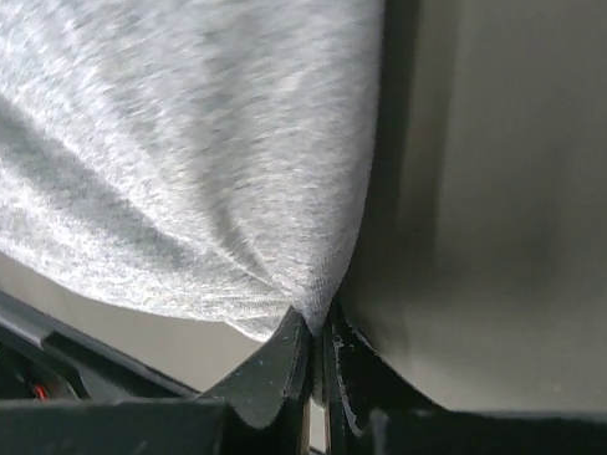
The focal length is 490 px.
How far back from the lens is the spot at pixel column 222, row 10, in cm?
11.2 centimetres from the camera.
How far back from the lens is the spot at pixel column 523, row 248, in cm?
10.0 centimetres from the camera.
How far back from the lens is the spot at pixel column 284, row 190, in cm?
12.7 centimetres from the camera.
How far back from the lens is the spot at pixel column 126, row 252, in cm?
18.3 centimetres from the camera.
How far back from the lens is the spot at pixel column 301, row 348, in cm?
10.1 centimetres from the camera.
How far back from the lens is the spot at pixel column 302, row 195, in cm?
12.3 centimetres from the camera.
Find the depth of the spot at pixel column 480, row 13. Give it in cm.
It's roughly 8.3 centimetres from the lens.
